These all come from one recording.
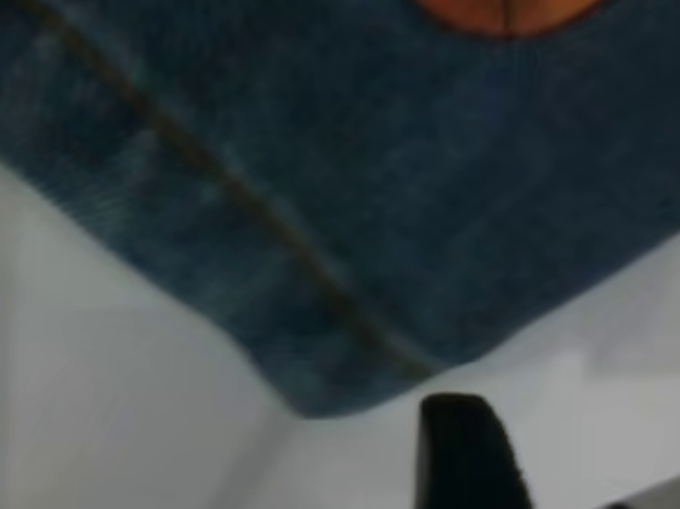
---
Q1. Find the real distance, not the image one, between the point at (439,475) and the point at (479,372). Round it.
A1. 3 in

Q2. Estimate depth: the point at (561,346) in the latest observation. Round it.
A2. 7 in

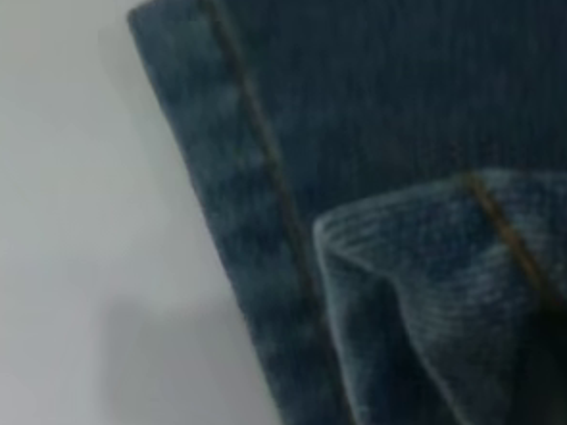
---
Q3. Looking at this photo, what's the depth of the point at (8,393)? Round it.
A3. 10 in

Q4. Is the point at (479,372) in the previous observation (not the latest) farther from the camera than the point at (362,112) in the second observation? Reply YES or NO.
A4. NO

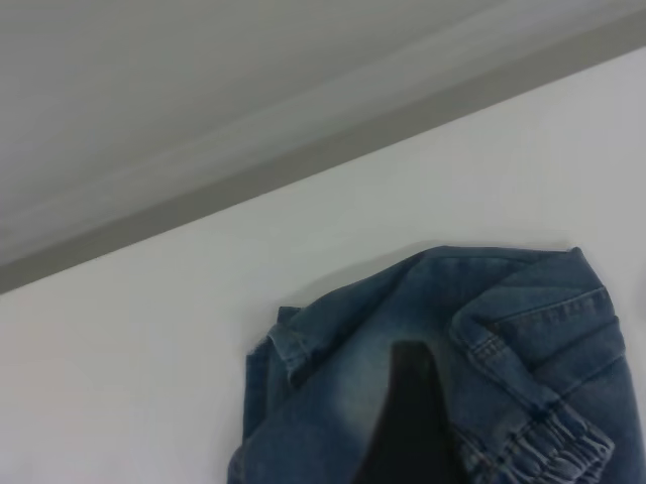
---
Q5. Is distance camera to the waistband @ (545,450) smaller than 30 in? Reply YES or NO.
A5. YES

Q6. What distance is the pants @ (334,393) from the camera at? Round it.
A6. 18 in

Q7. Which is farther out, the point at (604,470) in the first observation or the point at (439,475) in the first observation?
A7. the point at (604,470) in the first observation

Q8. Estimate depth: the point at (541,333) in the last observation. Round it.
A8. 17 in

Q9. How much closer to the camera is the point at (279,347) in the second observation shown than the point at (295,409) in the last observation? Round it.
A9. 9 in

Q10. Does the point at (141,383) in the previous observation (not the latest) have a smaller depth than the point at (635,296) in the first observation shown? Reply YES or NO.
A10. NO

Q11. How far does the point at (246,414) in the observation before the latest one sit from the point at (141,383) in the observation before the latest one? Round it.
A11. 1 in

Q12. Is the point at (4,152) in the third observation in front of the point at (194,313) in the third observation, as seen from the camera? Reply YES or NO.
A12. YES

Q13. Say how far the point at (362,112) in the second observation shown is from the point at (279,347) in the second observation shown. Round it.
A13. 2 in

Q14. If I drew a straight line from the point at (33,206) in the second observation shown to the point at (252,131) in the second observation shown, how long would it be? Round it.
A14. 2 in

